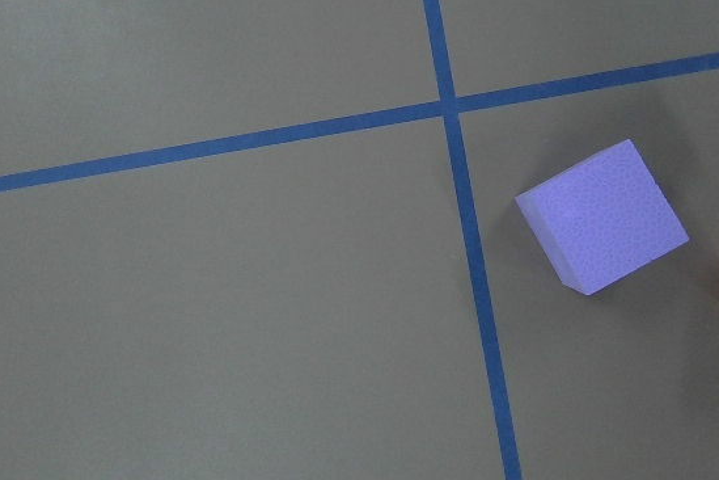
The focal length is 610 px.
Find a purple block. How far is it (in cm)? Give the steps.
Position in the image: (603, 217)
Edges: (573, 166), (632, 273)
Size in pixels = √((632 - 573)² + (273 - 166)²) = 122 px
Physical size ≈ 6.3 cm
Distance = focal length · physical size / size in pixels = 610 · 6.3 / 122 = 31.5 cm
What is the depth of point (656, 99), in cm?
37.9
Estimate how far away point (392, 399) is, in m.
0.383
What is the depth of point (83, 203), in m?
0.404
